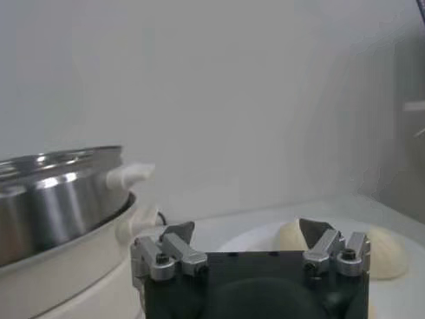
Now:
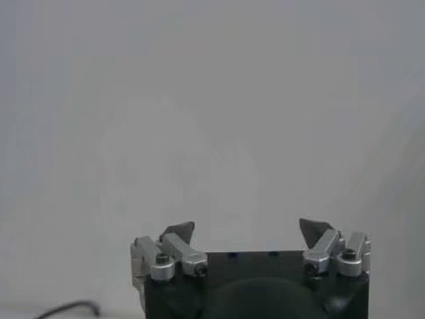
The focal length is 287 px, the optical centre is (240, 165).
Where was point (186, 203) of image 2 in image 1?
[209, 132]
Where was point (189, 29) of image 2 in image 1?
[196, 19]
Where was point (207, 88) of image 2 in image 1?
[212, 55]
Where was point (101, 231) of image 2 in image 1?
[157, 158]
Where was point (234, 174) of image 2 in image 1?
[237, 108]
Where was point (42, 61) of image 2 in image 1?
[105, 51]
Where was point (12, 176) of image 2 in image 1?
[93, 131]
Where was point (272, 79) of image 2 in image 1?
[251, 45]
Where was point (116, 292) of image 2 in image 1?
[172, 199]
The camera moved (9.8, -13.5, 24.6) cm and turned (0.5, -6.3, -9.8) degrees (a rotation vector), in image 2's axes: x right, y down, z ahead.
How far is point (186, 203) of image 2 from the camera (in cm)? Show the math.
In image 1: (209, 132)
Lens distortion: small
Corrected for the turn = (209, 132) rotated by (-0.5, 6.3, 9.8) degrees = (246, 133)
Disparity in y = 133 - 203 = -70 px
Pixels from centre = 133 - 165 = -32 px
Depth = (focal length * move down - pixels from centre * move ahead) / disparity = (287 * (-13.5) - (-32) * 24.6) / (-70) = (-3874.5 - (-787.2)) / (-70) = -3087.3 / (-70) = 44.1 cm
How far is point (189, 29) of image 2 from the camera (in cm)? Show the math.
In image 1: (196, 19)
Lens distortion: small
Corrected for the turn = (196, 19) rotated by (-0.5, 6.3, 9.8) degrees = (253, 20)
Disparity in x = 253 - 189 = 64 px
Pixels from centre = 253 - 240 = 13 px
Depth = (focal length * move right - pixels from centre * move ahead) / disparity = (287 * 9.8 - 13 * 24.6) / 64 = (2812.6 - 319.8) / 64 = 2492.8 / 64 = 39.0 cm
